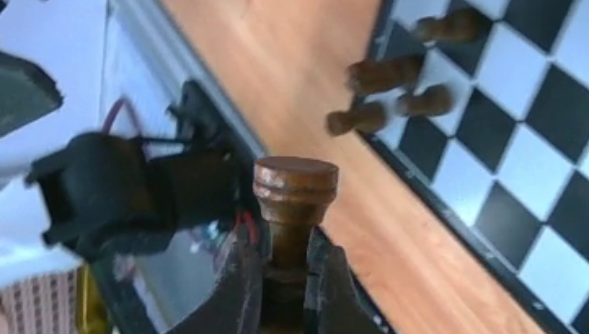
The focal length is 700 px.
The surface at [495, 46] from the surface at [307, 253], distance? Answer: 20.2 centimetres
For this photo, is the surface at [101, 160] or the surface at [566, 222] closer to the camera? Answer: the surface at [566, 222]
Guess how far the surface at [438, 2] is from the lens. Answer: 32.9 centimetres
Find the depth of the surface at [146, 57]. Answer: 71.0 centimetres
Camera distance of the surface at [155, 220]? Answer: 49.9 centimetres
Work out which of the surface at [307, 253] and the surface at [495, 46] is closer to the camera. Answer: the surface at [307, 253]
